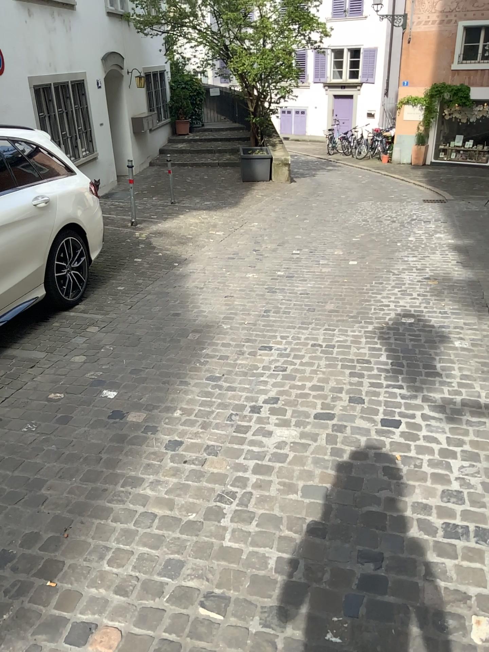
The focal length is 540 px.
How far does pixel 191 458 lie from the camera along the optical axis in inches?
101

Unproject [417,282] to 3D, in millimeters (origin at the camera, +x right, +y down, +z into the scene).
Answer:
(1586, -329, 4918)

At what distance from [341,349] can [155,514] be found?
1.85 m

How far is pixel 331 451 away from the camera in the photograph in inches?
101

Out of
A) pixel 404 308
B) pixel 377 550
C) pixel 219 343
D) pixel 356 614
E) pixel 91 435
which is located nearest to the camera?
pixel 356 614

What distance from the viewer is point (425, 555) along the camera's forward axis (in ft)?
6.37

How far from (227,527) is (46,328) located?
8.37ft

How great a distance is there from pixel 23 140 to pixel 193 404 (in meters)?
2.73

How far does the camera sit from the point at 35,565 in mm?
1962

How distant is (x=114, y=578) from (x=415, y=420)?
5.41ft

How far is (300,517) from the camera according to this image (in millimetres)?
2156

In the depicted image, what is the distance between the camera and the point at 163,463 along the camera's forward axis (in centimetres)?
252

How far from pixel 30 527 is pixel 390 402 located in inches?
73.6

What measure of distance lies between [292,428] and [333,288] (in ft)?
7.62

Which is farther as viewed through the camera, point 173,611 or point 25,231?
point 25,231

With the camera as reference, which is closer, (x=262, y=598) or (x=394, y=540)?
(x=262, y=598)

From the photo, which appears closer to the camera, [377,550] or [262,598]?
[262,598]

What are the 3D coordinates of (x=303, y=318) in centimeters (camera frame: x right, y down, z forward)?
(46, 0, 418)

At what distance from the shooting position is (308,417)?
2.85 meters

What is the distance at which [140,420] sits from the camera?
2.88 meters

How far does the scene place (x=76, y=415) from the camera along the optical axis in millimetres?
2934

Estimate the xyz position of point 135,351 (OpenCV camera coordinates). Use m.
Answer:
(-0.74, 0.22, 3.70)

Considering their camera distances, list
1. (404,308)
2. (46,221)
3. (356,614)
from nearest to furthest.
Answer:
(356,614) < (46,221) < (404,308)
